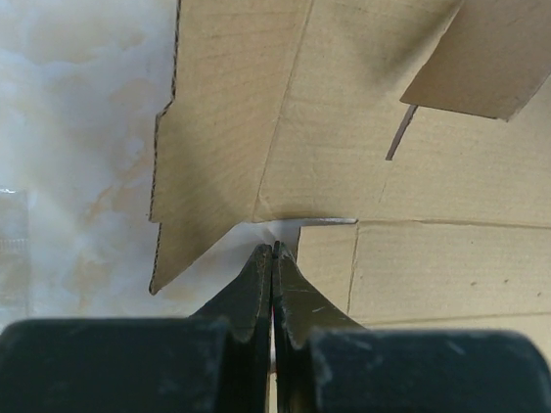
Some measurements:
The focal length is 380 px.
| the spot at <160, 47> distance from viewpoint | 12.7 cm |
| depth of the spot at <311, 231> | 15.7 cm |
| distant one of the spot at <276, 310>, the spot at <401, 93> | the spot at <401, 93> |
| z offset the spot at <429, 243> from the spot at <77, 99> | 6.2 cm |
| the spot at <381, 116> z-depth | 15.8 cm |
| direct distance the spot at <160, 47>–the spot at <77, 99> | 3.2 cm |
